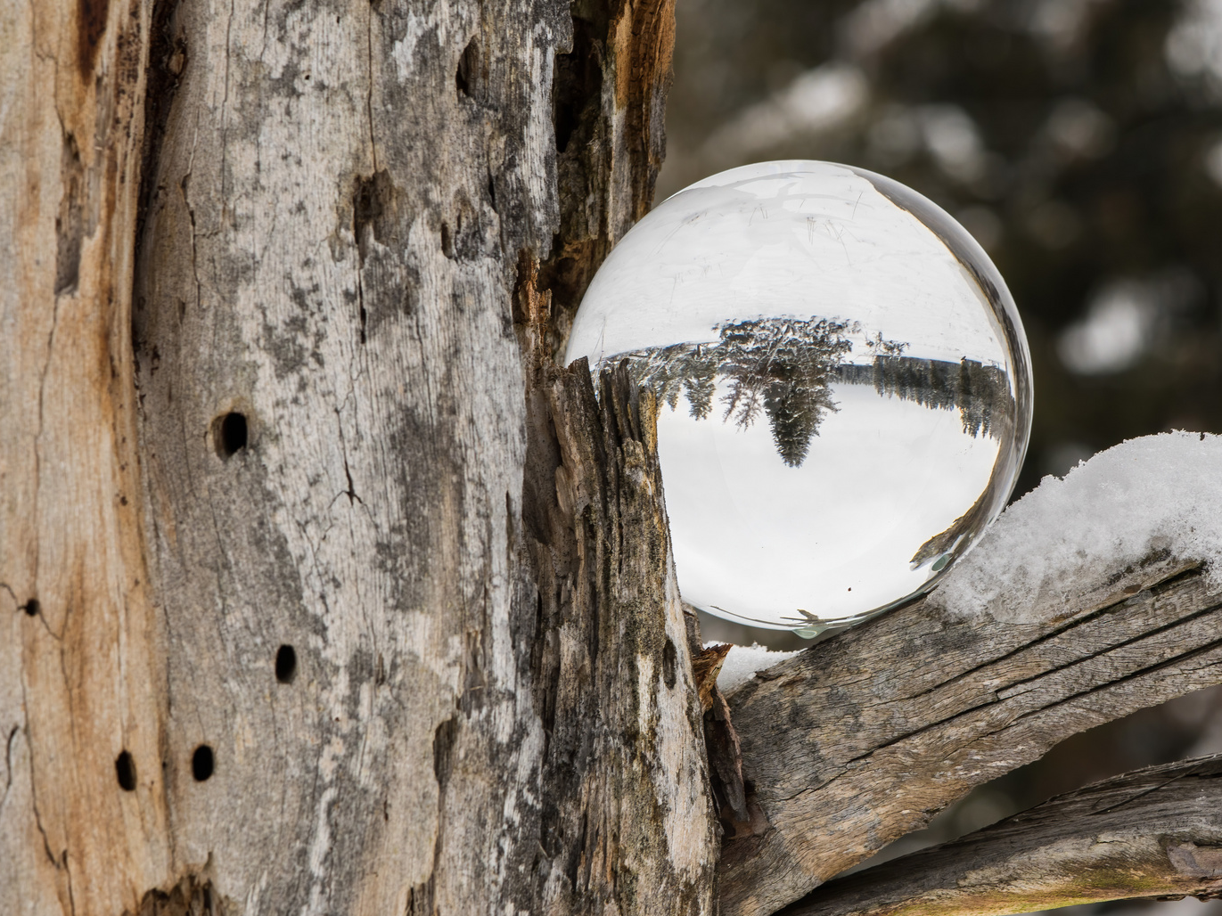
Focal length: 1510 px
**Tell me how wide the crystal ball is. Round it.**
0.08 meters

